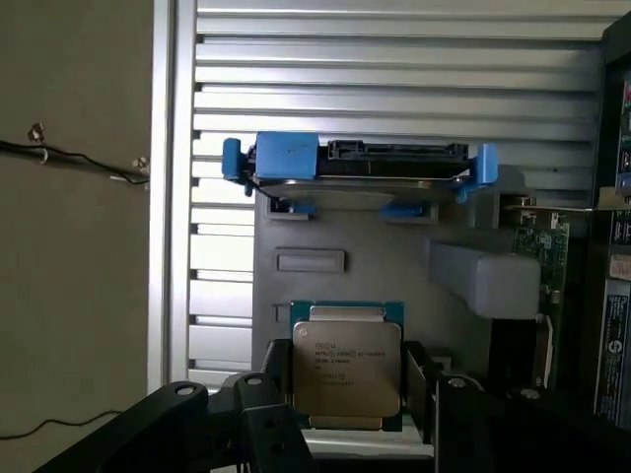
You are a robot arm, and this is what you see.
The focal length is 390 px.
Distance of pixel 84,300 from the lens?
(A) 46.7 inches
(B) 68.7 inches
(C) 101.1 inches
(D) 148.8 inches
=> (A) 46.7 inches
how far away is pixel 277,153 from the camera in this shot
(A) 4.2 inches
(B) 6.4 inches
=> (B) 6.4 inches
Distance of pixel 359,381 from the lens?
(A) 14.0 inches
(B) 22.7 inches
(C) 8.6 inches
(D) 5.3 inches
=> (D) 5.3 inches
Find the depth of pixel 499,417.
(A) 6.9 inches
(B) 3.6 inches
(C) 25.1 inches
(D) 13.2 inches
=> (B) 3.6 inches
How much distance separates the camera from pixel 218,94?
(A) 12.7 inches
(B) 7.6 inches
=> (A) 12.7 inches
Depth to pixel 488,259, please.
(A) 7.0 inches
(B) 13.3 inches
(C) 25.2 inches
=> (A) 7.0 inches
